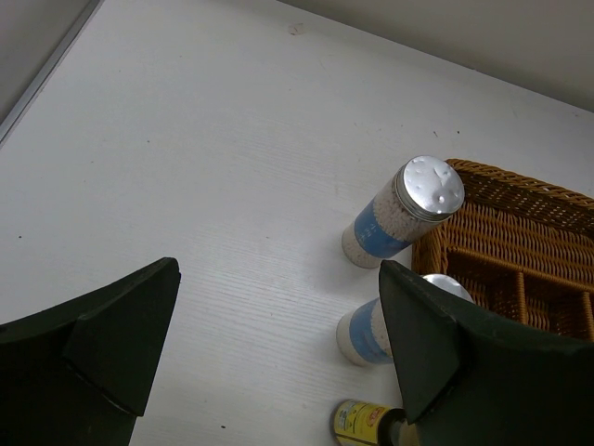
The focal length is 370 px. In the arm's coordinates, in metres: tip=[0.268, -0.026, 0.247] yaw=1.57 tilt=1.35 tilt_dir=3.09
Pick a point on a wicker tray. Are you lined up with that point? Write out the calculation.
Wicker tray: at (516, 245)
Spot straight below the gripper: (226, 346)
Error right in the picture ≈ 0.362 m
Error up in the picture ≈ 0.137 m
Picture right, in the arm's axes = (cos(yaw), sin(yaw)) = (cos(1.57), sin(1.57)) = (0.001, 1.000)
Picture up, in the arm's axes = (-sin(yaw), cos(yaw)) = (-1.000, 0.001)
Move = error right × picture right + error up × picture up = 0.362 × (0.001, 1.000) + 0.137 × (-1.000, 0.001) = (-0.137, 0.362) m
New position = tip + move = (0.268, -0.026) + (-0.137, 0.362) = (0.131, 0.336) m
Distance to move = √((-0.137)² + 0.362²) = 0.387 m
Lined up (within 0.02 m)? 0.387 ≥ 0.02, so no
